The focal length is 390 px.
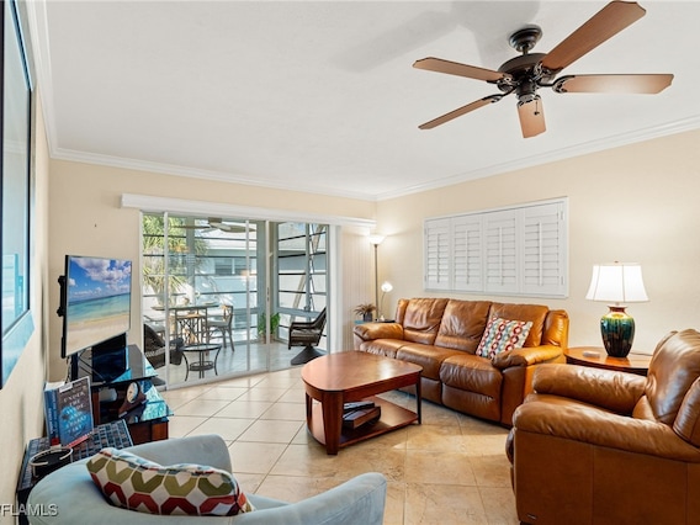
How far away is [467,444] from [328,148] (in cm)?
274

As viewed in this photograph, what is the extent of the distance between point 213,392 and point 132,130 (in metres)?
2.67

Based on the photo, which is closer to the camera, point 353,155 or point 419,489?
point 419,489

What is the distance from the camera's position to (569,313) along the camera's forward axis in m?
3.64

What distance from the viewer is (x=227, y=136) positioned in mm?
3292

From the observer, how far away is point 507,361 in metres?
3.10

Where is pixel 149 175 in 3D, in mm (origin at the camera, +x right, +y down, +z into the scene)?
(-2093, -912, 4178)

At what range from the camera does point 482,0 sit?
1626mm

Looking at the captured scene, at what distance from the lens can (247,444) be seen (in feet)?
9.73

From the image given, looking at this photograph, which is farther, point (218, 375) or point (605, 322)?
point (218, 375)

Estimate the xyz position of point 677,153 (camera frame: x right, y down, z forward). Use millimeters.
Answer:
(2610, -870, 2983)

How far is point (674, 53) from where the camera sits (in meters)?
2.00

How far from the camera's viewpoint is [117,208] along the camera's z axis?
3.99 m

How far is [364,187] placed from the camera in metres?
5.31

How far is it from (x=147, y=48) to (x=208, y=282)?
3.00 meters

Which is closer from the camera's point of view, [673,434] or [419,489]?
[673,434]

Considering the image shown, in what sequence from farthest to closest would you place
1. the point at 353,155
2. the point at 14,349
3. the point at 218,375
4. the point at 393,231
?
the point at 393,231 → the point at 218,375 → the point at 353,155 → the point at 14,349

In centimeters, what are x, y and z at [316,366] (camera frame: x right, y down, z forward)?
(-28, 88, 331)

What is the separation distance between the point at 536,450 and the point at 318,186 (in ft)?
13.4

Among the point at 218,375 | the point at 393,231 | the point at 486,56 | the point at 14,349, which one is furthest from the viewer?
the point at 393,231

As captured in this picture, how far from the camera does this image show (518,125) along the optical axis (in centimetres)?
301

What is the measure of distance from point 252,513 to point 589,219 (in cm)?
369

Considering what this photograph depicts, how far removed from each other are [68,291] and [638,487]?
9.57 feet
